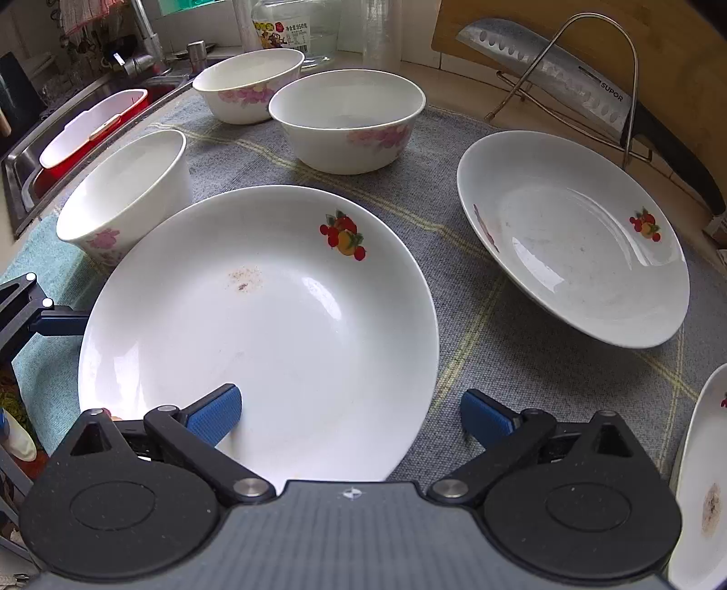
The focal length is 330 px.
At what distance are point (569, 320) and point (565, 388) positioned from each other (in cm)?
4.1

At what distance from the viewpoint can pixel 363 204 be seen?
0.700ft

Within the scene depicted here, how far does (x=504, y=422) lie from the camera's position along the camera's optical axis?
0.097 metres

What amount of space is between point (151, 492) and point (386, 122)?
26.8cm

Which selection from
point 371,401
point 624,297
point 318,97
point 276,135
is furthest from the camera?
point 276,135

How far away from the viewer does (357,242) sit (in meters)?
0.169

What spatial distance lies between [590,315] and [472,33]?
26.5cm

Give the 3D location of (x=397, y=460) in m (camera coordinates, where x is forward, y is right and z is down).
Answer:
(0.108, 0.015, 0.052)

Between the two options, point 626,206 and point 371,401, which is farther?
point 626,206

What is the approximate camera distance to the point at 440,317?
0.561 ft

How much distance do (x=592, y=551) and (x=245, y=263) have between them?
193 millimetres

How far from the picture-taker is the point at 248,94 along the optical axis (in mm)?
230

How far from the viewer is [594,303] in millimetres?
163

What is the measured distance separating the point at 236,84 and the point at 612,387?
1.357 ft

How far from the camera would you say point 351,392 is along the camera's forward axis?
0.147m

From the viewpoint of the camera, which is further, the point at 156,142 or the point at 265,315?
the point at 156,142

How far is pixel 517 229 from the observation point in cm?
19.2

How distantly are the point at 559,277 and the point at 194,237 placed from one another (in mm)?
218

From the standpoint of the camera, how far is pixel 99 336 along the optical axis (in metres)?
0.146

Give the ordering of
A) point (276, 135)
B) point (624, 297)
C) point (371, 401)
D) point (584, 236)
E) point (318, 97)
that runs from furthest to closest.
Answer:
point (276, 135) → point (318, 97) → point (584, 236) → point (624, 297) → point (371, 401)

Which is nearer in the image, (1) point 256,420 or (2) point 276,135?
(1) point 256,420

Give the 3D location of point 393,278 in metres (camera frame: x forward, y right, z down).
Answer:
(0.155, 0.018, -0.015)

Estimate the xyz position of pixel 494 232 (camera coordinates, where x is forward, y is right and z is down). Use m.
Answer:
(0.186, 0.084, -0.047)
